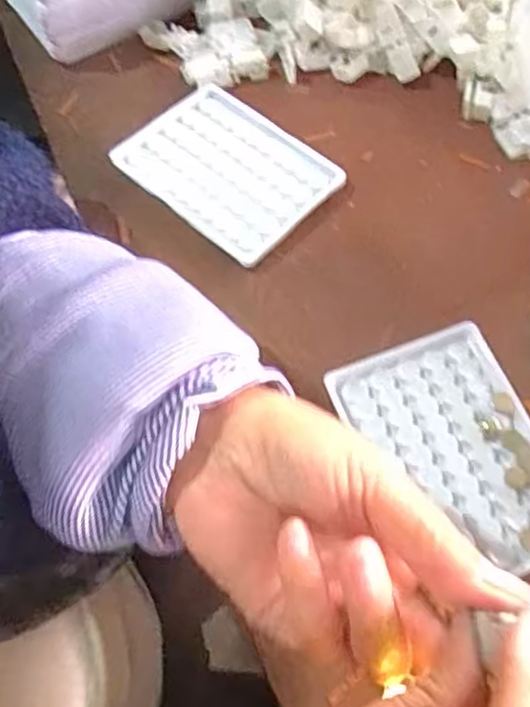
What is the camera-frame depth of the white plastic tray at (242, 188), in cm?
43.0
